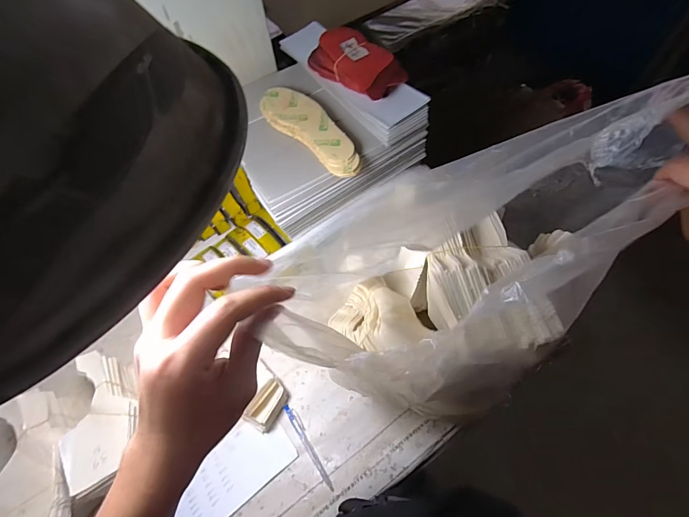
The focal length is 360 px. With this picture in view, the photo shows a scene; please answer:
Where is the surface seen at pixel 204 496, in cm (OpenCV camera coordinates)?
(-21.0, 35.7, 54.3)

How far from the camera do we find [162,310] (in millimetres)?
224

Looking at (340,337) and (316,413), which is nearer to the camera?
(340,337)

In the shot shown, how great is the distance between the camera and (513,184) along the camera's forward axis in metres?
0.344

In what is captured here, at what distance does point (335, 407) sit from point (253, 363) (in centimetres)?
39.3

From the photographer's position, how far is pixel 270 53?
2.406 feet

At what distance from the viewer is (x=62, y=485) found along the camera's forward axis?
1.541 feet

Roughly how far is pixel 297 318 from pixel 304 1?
3.420 ft

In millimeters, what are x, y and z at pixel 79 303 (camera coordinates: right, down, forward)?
(-96, 16, 131)

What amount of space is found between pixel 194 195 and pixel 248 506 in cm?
55.3

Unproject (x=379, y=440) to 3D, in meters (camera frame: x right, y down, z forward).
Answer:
(0.055, 0.283, 0.564)

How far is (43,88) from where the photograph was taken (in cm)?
12.4

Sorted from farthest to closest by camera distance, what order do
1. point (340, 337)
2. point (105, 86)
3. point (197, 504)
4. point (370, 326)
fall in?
point (197, 504), point (370, 326), point (340, 337), point (105, 86)

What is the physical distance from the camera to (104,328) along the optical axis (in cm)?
13.3

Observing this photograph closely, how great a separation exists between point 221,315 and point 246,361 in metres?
0.046

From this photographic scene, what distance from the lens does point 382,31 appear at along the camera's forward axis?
111.9 centimetres

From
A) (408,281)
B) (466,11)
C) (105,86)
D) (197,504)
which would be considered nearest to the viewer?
(105,86)

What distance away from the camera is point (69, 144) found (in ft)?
0.415

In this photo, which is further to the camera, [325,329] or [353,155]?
[353,155]

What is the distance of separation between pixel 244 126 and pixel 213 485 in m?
0.568

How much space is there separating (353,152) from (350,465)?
491mm

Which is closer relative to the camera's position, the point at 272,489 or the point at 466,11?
the point at 272,489

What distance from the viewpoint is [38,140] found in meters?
0.120
